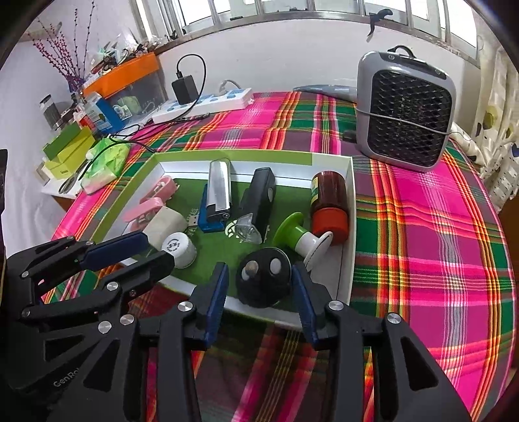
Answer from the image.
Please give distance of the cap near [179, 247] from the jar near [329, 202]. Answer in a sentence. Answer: The segment joining the cap and the jar has a length of 12.1 cm.
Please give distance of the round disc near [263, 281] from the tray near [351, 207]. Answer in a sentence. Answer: The segment joining the round disc and the tray has a length of 8.1 cm.
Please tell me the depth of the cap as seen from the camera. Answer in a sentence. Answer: In this image, the depth of the cap is roughly 15.1 cm.
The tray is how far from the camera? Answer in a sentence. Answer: The distance from the camera to the tray is 13.3 cm.
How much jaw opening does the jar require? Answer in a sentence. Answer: The estimated width of the jar is 2.8 cm.
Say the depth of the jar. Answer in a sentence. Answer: In camera coordinates, the jar has a depth of 13.9 cm.
